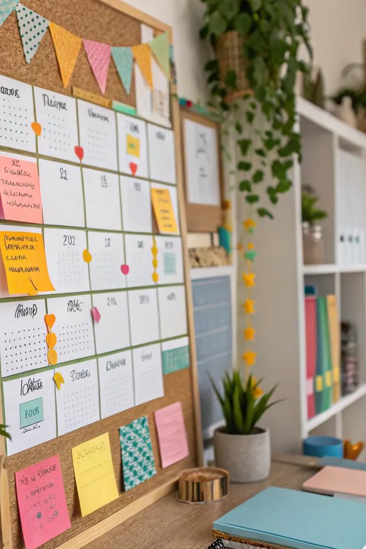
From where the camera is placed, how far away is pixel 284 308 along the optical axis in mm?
1674

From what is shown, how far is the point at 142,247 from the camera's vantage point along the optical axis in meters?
1.31

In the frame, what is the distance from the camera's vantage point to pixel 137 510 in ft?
3.97

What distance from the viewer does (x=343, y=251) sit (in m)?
2.04

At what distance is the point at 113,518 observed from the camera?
1.15 m

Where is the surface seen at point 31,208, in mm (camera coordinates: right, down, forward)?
(-237, -104, 1030)

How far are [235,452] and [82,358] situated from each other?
43cm

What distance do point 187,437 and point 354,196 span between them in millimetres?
1105

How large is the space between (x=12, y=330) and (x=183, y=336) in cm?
51

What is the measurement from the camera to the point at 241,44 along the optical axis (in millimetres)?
1539

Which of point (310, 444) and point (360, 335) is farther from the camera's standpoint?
point (360, 335)

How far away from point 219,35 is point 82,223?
2.13ft

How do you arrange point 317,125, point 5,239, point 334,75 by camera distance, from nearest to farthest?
point 5,239, point 317,125, point 334,75

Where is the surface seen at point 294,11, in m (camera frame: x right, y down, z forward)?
(0.26, -0.62, 1.55)

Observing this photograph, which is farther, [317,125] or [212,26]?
[317,125]

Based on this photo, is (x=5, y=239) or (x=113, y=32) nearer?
(x=5, y=239)

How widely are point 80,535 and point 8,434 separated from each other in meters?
0.35

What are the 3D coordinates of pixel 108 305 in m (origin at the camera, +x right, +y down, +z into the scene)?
(-0.14, 0.06, 1.21)

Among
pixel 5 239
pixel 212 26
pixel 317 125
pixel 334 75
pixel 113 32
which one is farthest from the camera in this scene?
pixel 334 75

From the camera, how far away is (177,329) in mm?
1408

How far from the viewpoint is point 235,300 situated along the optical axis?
69.2 inches

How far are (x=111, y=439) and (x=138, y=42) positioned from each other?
0.79 m

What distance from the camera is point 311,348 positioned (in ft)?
5.92
